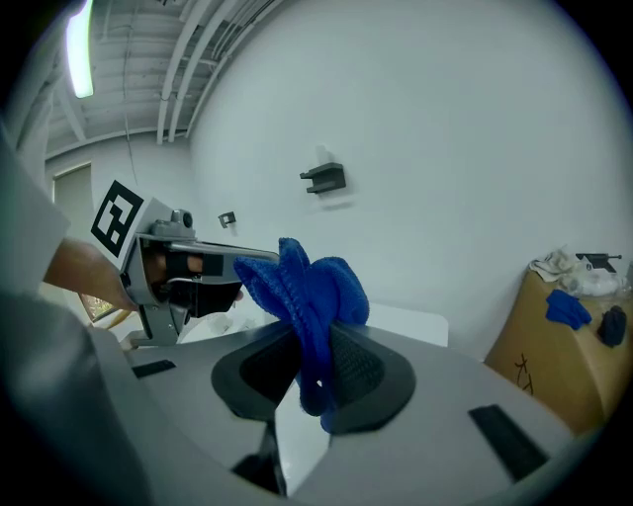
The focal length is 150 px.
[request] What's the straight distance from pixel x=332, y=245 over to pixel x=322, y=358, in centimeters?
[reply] Around 65.7 centimeters, point to point.
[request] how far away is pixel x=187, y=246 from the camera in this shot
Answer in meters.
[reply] Roughly 0.102 meters.
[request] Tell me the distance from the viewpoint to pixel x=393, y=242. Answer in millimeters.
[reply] It's roughly 561 millimeters from the lens.
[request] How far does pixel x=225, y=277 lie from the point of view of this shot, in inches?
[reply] It's roughly 4.6 inches from the lens.
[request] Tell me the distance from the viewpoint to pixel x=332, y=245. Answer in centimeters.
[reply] I'd estimate 73.9 centimeters.
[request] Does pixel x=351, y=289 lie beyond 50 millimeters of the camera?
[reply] yes
